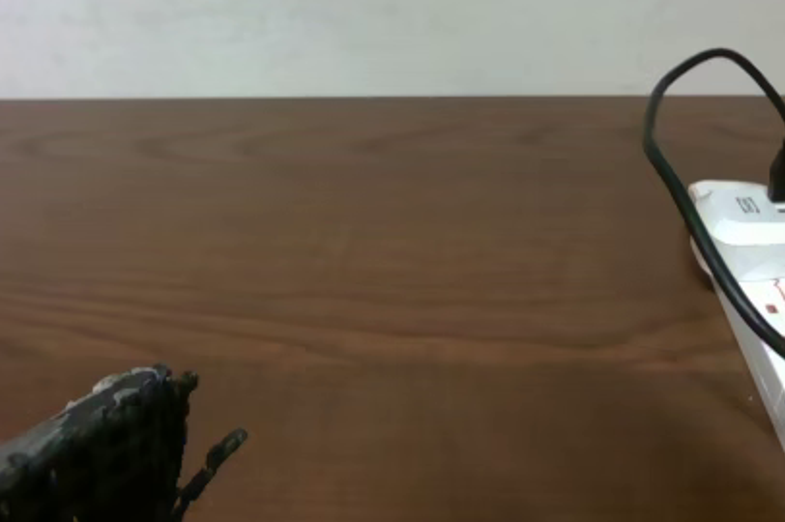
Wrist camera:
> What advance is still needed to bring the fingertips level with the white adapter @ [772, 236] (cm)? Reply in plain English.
Looking down the gripper's axis, the fingertips are behind the white adapter @ [772, 236] by 22.1cm.
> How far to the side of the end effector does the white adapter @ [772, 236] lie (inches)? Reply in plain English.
Compared with the fingertips, the white adapter @ [772, 236] sits off to the side by 5.9in right.
